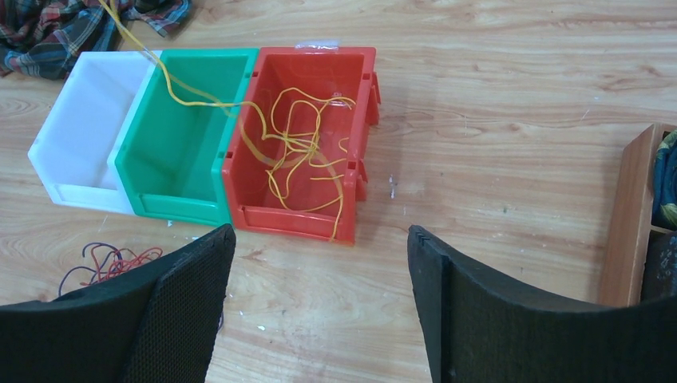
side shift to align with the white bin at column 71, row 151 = left by 31.2 cm
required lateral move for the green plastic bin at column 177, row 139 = left
